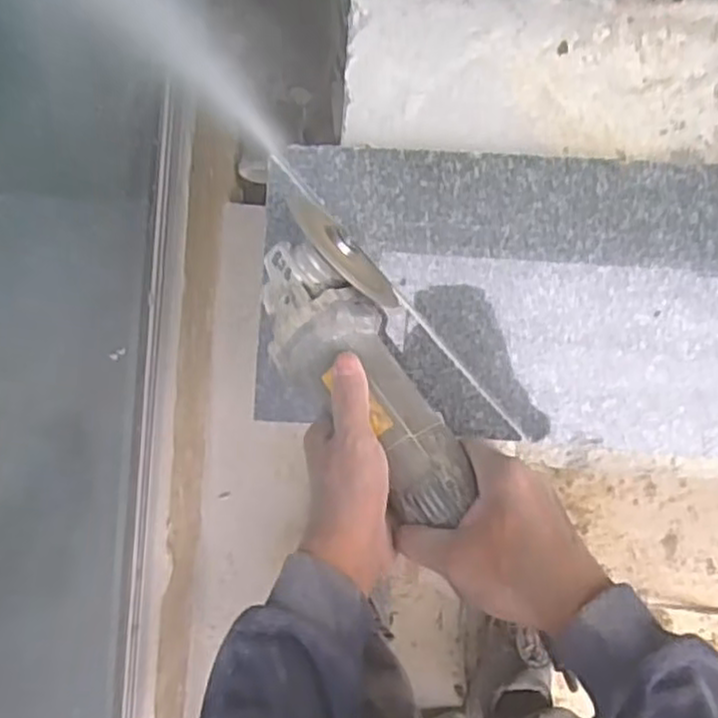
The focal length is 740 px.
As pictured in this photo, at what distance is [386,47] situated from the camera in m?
0.579

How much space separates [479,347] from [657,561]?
724 millimetres

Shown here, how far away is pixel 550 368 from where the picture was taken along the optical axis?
546 mm

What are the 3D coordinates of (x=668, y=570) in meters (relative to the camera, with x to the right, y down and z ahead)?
(0.461, 0.315, 1.097)

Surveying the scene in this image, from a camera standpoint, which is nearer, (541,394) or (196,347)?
(541,394)

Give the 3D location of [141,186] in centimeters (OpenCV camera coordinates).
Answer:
(-25.1, -19.9, 85.1)

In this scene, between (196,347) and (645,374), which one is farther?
(196,347)

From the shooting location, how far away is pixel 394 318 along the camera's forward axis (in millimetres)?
550

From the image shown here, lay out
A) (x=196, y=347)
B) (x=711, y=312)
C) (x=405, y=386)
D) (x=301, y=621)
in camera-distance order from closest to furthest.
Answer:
(x=301, y=621)
(x=405, y=386)
(x=711, y=312)
(x=196, y=347)

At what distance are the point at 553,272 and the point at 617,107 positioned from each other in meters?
0.143

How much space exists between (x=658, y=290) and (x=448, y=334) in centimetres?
15.4

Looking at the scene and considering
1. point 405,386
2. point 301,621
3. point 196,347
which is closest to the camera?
point 301,621

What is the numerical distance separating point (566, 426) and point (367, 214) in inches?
8.52

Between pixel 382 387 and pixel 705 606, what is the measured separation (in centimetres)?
86.5

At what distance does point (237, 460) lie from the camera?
1.183 metres

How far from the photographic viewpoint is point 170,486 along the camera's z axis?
0.982 metres

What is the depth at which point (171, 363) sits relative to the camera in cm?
96.2

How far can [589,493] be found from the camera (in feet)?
3.684

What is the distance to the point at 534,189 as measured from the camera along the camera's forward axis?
539 mm

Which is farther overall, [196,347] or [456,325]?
[196,347]

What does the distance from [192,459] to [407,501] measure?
2.216ft

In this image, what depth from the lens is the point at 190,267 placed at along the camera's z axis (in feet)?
3.340

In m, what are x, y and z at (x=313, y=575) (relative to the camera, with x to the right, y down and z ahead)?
(-0.026, 0.122, 0.414)
